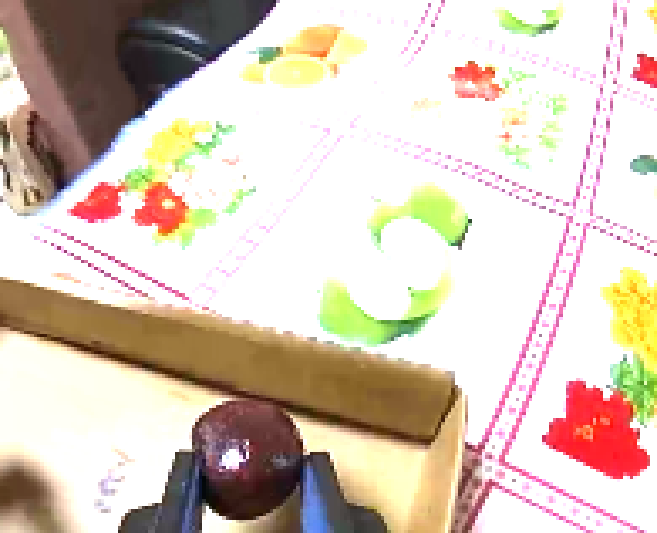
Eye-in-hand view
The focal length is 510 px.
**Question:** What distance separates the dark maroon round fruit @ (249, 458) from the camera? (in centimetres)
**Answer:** 10.5 centimetres.

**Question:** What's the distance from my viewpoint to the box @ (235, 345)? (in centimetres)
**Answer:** 14.3 centimetres.

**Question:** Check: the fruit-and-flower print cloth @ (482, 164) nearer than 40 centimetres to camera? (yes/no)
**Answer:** Yes.

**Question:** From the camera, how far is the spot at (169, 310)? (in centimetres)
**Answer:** 14.5 centimetres.

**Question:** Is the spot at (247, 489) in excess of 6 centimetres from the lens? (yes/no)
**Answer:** Yes.

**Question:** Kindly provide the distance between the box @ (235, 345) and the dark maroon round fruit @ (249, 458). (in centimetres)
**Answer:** 4.4 centimetres.

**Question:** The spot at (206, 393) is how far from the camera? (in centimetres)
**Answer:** 16.4 centimetres.

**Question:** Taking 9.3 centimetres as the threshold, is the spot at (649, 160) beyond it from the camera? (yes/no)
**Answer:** Yes.

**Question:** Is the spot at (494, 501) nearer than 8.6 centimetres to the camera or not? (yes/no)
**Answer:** No.

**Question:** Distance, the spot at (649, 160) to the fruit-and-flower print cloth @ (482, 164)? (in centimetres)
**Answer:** 9.9 centimetres.

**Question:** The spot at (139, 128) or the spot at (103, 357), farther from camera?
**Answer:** The spot at (139, 128).

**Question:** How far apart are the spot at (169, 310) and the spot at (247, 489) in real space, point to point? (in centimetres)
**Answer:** 6.4 centimetres.

